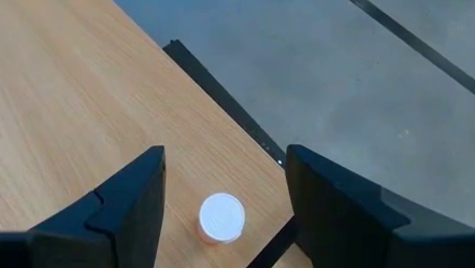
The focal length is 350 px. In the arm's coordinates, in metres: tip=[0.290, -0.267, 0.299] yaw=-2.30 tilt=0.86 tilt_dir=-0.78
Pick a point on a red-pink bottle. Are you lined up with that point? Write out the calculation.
Red-pink bottle: pixel (222, 217)
Spot straight below the gripper: (206, 216)
Gap right in the picture ≈ 0.009 m
Gap up in the picture ≈ -0.001 m
Picture right, in the arm's axes = (cos(yaw), sin(yaw)) = (cos(-2.30), sin(-2.30)) = (-0.666, -0.746)
Picture up, in the arm's axes = (-sin(yaw), cos(yaw)) = (0.746, -0.666)
Move = gap right · picture right + gap up · picture up = 0.009 · (-0.666, -0.746) + (-0.001) · (0.746, -0.666) = (-0.007, -0.006) m
New position = tip + move = (0.290, -0.267) + (-0.007, -0.006) = (0.283, -0.273) m
Length of the move = √((-0.007)² + (-0.006)²) = 0.009 m
Lined up (within 0.02 m)? 0.009 < 0.02, so yes
